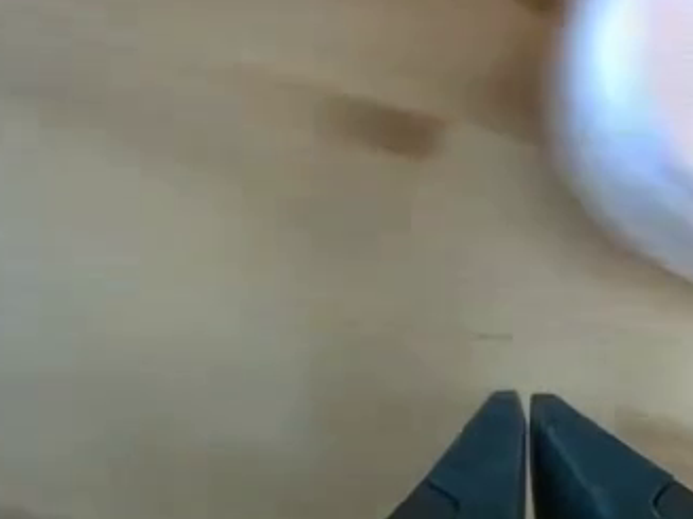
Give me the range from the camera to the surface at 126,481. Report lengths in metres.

It's 0.122 metres away.

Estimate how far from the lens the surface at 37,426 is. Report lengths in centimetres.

Approximately 12.5 centimetres.

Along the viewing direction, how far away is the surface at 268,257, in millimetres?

I'd estimate 128 millimetres.

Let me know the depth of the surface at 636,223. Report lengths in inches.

The depth is 4.0 inches.

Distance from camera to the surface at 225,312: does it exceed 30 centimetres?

no

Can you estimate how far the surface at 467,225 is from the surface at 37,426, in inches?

approx 3.2 inches

